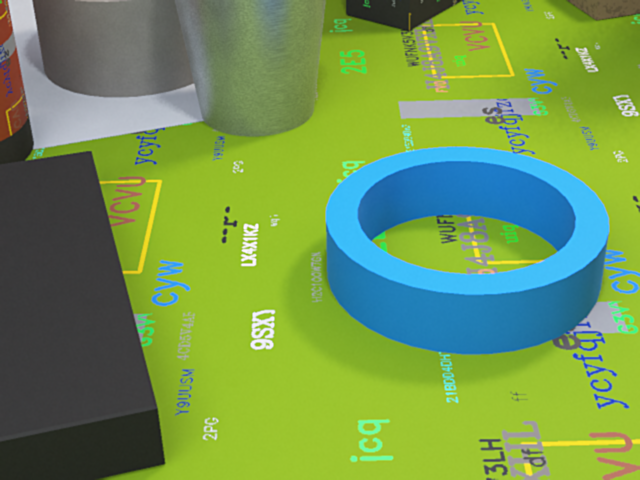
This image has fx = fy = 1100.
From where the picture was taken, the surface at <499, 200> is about 42 cm away.
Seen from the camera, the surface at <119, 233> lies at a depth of 43 cm.
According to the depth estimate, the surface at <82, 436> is 30 cm from the camera.
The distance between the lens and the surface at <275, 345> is 37 cm.
